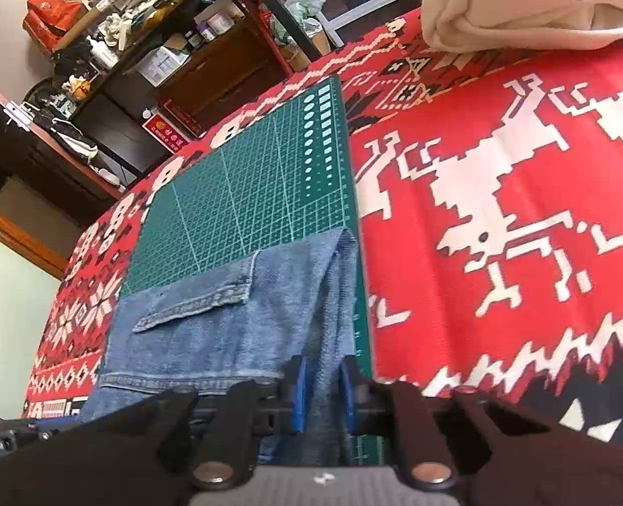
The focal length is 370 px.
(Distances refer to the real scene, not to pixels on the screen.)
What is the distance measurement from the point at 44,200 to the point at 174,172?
253.6 cm

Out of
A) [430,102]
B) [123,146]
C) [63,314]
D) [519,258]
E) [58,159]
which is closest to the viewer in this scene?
[519,258]

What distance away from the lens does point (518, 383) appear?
126 mm

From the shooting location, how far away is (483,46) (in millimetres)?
245

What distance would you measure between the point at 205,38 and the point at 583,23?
147.5 cm

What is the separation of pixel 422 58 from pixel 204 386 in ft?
1.055

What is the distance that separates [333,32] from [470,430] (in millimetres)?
1644

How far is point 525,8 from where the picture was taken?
182mm

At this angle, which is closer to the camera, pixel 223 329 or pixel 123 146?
pixel 223 329

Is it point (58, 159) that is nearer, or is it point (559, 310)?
point (559, 310)

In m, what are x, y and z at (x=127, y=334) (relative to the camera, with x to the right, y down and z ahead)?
(-0.152, 0.065, 0.274)

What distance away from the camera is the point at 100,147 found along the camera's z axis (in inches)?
65.37

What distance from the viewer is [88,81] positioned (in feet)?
4.588

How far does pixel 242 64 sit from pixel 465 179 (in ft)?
4.597

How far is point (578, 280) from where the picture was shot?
0.131 metres

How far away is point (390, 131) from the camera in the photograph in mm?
266

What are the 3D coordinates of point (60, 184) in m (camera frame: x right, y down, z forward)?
(-1.705, -0.490, 2.076)

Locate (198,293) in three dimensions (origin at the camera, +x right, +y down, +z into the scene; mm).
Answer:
(-75, 26, 239)

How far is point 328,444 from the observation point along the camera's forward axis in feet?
0.438

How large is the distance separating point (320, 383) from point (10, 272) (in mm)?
1604

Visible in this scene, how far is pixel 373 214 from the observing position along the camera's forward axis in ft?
0.746

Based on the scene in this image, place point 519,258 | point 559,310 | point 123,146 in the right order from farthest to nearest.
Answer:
point 123,146
point 519,258
point 559,310

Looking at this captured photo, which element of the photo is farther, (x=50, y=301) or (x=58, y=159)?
(x=58, y=159)
